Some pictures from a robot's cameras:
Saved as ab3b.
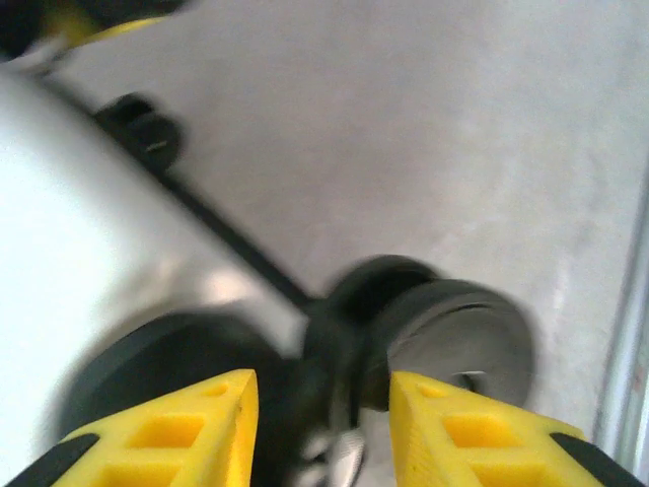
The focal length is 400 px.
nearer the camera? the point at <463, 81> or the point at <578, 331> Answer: The point at <578, 331>
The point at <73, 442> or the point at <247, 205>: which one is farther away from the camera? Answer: The point at <247, 205>
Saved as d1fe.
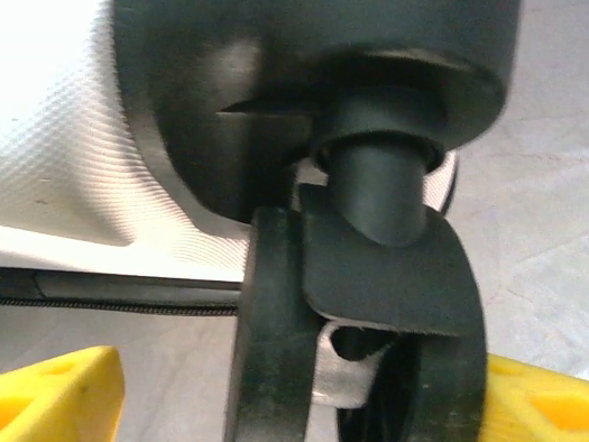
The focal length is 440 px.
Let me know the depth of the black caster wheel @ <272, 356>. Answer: Around 68 mm
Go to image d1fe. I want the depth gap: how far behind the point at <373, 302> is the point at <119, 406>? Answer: Around 25 mm
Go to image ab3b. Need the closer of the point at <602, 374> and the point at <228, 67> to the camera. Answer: The point at <602, 374>
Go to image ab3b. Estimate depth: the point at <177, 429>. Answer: Around 71 mm
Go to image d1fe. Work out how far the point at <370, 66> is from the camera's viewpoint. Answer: Around 67 mm
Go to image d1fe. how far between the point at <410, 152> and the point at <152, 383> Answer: Around 253 mm
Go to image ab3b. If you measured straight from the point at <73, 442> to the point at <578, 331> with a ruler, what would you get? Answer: Around 326 mm
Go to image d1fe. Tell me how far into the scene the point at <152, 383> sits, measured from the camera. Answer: Around 273 mm
